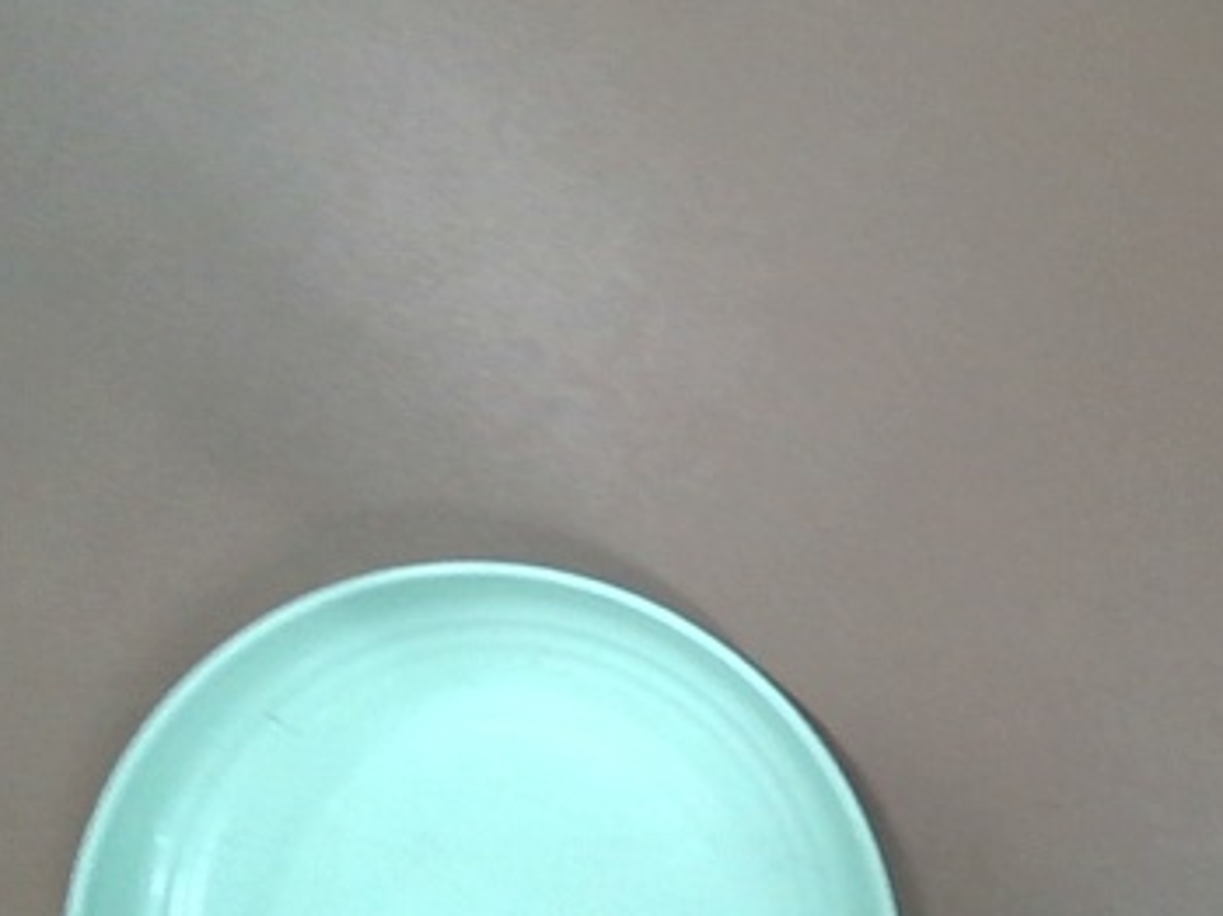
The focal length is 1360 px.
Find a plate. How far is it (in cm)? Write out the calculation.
Location: (442, 763)
Edges: (67, 903), (853, 798)
Span in the image = √((853 − 67)² + (903 − 798)²) = 793 px
Physical span ≈ 18.9 cm
Depth = focal length × physical span ÷ span in the image = 1360 × 18.9 ÷ 793 = 32.4 cm
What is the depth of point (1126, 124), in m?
0.336
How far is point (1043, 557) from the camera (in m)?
0.336
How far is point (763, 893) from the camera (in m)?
0.331
